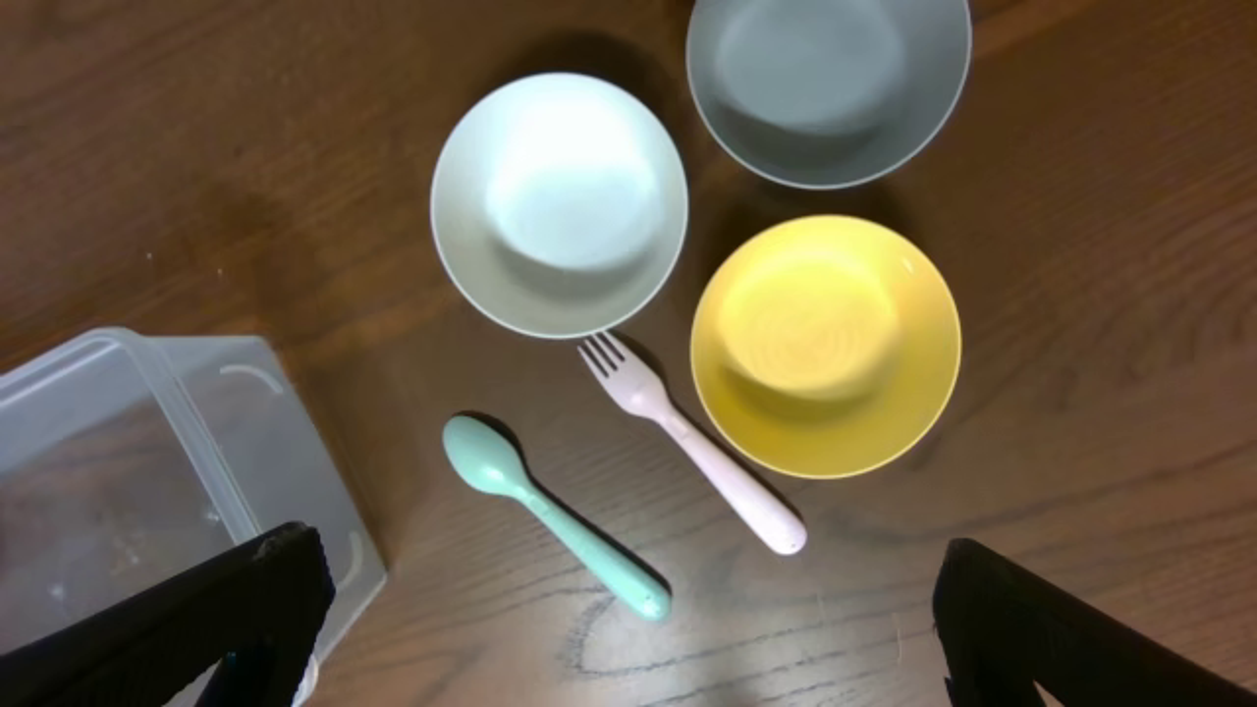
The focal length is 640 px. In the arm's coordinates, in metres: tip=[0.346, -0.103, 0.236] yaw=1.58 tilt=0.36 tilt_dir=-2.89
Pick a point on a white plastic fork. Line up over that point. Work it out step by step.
White plastic fork: pixel (625, 376)
Going straight down, the gripper lands at: (668, 381)
Error right in the image ≈ -0.022 m
Error up in the image ≈ 0.003 m
Image right, in the arm's axes = (cos(yaw), sin(yaw)) = (cos(1.58), sin(1.58)) = (-0.009, 1.000)
Image up, in the arm's axes = (-sin(yaw), cos(yaw)) = (-1.000, -0.009)
Move = error right × image right + error up × image up = -0.022 × (-0.009, 1.000) + 0.003 × (-1.000, -0.009) = (-0.003, -0.022) m
New position = tip + move = (0.346, -0.103) + (-0.003, -0.022) = (0.343, -0.125) m
Length of the move = √((-0.003)² + (-0.022)²) = 0.022 m
Already lined up (within 0.02 m)? 0.022 ≥ 0.02, so no
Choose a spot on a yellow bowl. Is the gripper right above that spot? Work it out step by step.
Yellow bowl: pixel (827, 323)
Going straight down, the gripper lands at: (668, 381)
Error right in the image ≈ 0.081 m
Error up in the image ≈ 0.032 m
Image right, in the arm's axes = (cos(yaw), sin(yaw)) = (cos(1.58), sin(1.58)) = (-0.009, 1.000)
Image up, in the arm's axes = (-sin(yaw), cos(yaw)) = (-1.000, -0.009)
Move = error right × image right + error up × image up = 0.081 × (-0.009, 1.000) + 0.032 × (-1.000, -0.009) = (-0.033, 0.081) m
New position = tip + move = (0.346, -0.103) + (-0.033, 0.081) = (0.313, -0.022) m
Length of the move = √((-0.033)² + 0.081²) = 0.087 m
Lined up (within 0.02 m)? 0.087 ≥ 0.02, so no
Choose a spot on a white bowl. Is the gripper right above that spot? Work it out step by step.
White bowl: pixel (560, 197)
Going straight down, the gripper lands at: (668, 381)
Error right in the image ≈ -0.057 m
Error up in the image ≈ 0.097 m
Image right, in the arm's axes = (cos(yaw), sin(yaw)) = (cos(1.58), sin(1.58)) = (-0.009, 1.000)
Image up, in the arm's axes = (-sin(yaw), cos(yaw)) = (-1.000, -0.009)
Move = error right × image right + error up × image up = -0.057 × (-0.009, 1.000) + 0.097 × (-1.000, -0.009) = (-0.096, -0.058) m
New position = tip + move = (0.346, -0.103) + (-0.096, -0.058) = (0.250, -0.161) m
Length of the move = √((-0.096)² + (-0.058)²) = 0.112 m
Lined up (within 0.02 m)? 0.112 ≥ 0.02, so no
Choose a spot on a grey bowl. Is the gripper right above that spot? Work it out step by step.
Grey bowl: pixel (827, 77)
Going straight down, the gripper lands at: (668, 381)
Error right in the image ≈ 0.078 m
Error up in the image ≈ 0.153 m
Image right, in the arm's axes = (cos(yaw), sin(yaw)) = (cos(1.58), sin(1.58)) = (-0.009, 1.000)
Image up, in the arm's axes = (-sin(yaw), cos(yaw)) = (-1.000, -0.009)
Move = error right × image right + error up × image up = 0.078 × (-0.009, 1.000) + 0.153 × (-1.000, -0.009) = (-0.154, 0.077) m
New position = tip + move = (0.346, -0.103) + (-0.154, 0.077) = (0.192, -0.026) m
Length of the move = √((-0.154)² + 0.077²) = 0.172 m
Lined up (within 0.02 m)? 0.172 ≥ 0.02, so no
